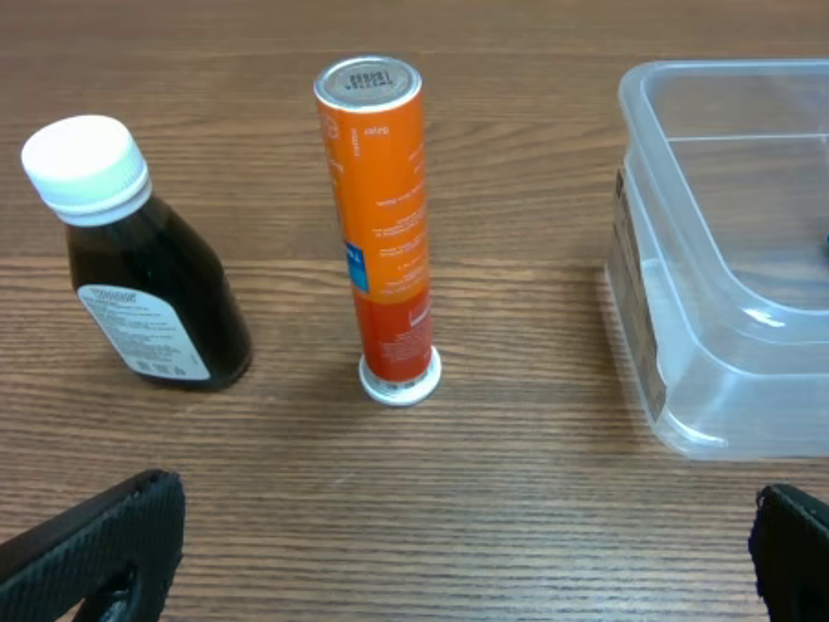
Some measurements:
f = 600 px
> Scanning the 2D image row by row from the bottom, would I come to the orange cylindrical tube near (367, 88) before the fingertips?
No.
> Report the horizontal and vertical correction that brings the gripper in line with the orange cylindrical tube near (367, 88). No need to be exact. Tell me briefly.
You'd go 24 mm left and 53 mm up.
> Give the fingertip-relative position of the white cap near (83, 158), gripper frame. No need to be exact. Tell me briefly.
It needs 109 mm left, 33 mm up and 98 mm forward.
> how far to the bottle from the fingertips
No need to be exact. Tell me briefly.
About 153 mm from the bottle.
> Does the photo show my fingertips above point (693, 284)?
No.
